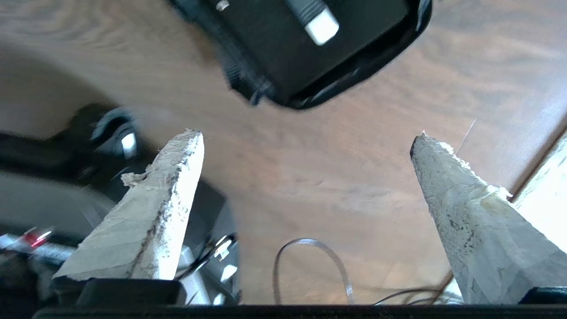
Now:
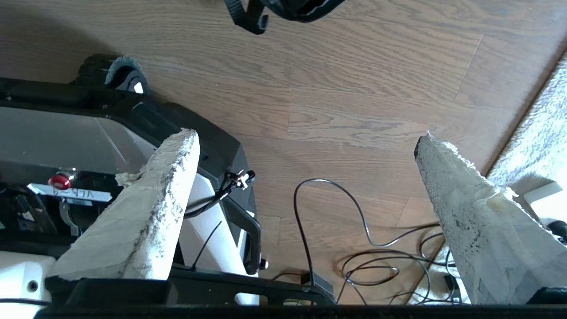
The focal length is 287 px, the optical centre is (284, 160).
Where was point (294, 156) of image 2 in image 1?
[281, 212]
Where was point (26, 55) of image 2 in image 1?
[21, 93]
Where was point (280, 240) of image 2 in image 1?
[262, 290]
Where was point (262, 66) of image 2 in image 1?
[256, 127]
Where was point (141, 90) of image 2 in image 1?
[131, 142]
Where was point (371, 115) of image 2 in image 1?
[361, 181]
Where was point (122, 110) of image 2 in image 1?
[101, 180]
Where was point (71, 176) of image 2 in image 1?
[46, 233]
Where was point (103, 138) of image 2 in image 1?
[80, 206]
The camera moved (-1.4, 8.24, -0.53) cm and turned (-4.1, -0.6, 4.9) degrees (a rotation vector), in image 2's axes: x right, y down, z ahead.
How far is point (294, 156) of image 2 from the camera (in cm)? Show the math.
Same point in image 1: (281, 212)
Lens distortion: small
Without the rotation = (281, 212) rotated by (4.1, 0.6, -4.9) degrees = (288, 191)
Shift in y = 191 - 156 = 35 px
Pixels from centre = 191 - 160 = 31 px
Depth = (focal length * move down - pixels from centre * move ahead) / shift = (287 * 8.24 - 31 * (-0.53)) / 35 = (2364.88 - (-16.43)) / 35 = 2381.31 / 35 = 68.0 cm
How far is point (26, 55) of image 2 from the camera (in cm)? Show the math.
Same point in image 1: (21, 93)
Lens distortion: small
Without the rotation = (21, 93) rotated by (4.1, 0.6, -4.9) degrees = (17, 95)
Shift in y = 95 - 55 = 40 px
Pixels from centre = 95 - 160 = -65 px
Depth = (focal length * move down - pixels from centre * move ahead) / shift = (287 * 8.24 - (-65) * (-0.53)) / 40 = (2364.88 - 34.45) / 40 = 2330.43 / 40 = 58.3 cm
